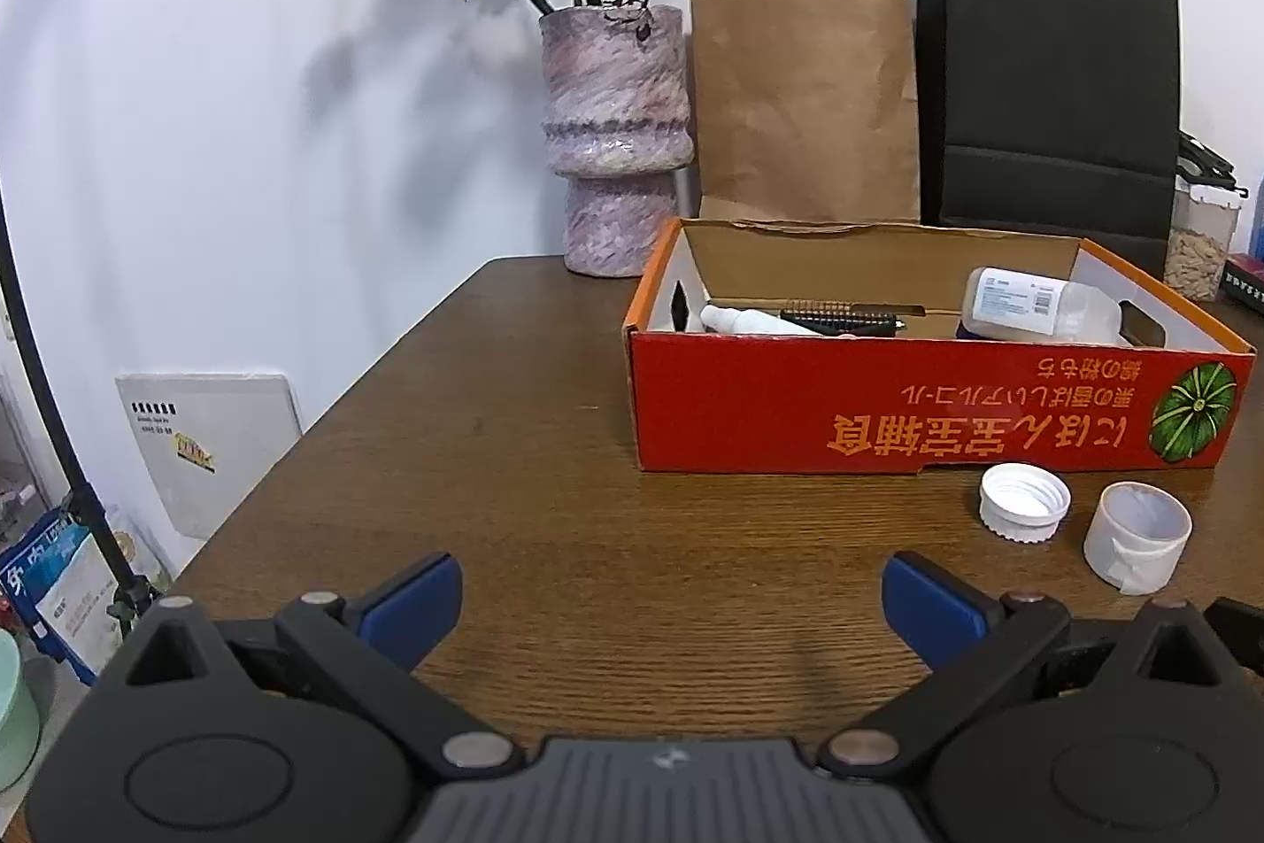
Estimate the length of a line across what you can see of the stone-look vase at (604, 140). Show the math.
Physical size ≈ 12.2 cm
Endpoints: (546, 145), (689, 135)
Apparent size = √((689 - 546)² + (145 - 135)²) = 143 px
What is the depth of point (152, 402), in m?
0.833
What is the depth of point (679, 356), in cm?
27.2
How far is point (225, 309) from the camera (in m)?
0.757
